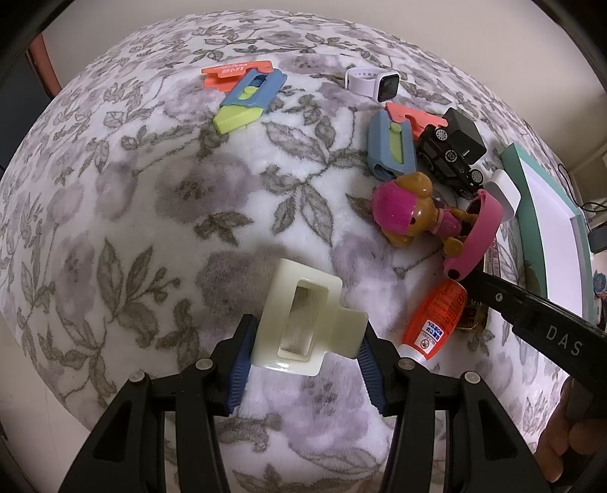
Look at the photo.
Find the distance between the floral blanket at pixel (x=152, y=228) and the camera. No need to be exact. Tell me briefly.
Roughly 5 inches.
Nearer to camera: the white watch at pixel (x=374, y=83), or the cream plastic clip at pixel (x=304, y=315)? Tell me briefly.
The cream plastic clip is closest.
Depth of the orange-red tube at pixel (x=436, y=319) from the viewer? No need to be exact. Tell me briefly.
Maybe 5 inches.
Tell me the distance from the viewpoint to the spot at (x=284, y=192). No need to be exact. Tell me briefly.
It's roughly 6 inches from the lens.
